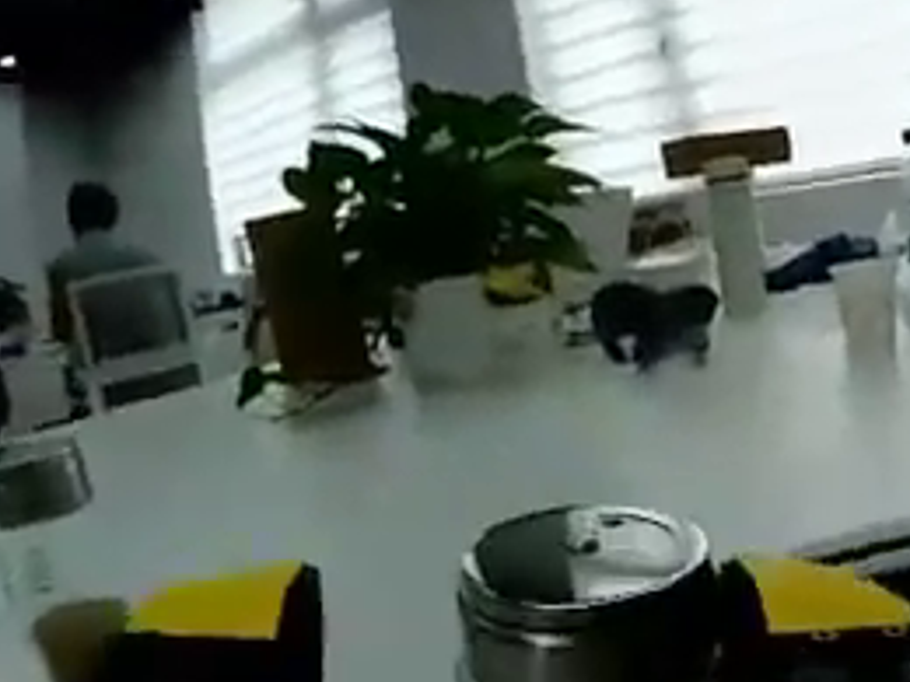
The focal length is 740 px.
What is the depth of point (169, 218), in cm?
442.4
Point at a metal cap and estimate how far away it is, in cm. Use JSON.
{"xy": [33, 480], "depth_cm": 23.0}
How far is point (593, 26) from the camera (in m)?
2.542
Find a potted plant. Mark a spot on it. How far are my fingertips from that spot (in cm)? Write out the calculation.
Where the fingertips would meet: at (513, 528), depth ≈ 12.4 cm
Potted plant: at (439, 201), depth ≈ 84.5 cm
Forward = object depth − fingertip depth = 84.5 − 12.4 = 72.1 cm
Right of the fingertips ≈ -9.9 cm
Down from the fingertips ≈ -10.0 cm
Distance = √(forward² + right² + down²) = √(72.1² + (-9.9)² + (-10.0)²) = 73.5 cm
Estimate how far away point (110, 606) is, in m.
0.249
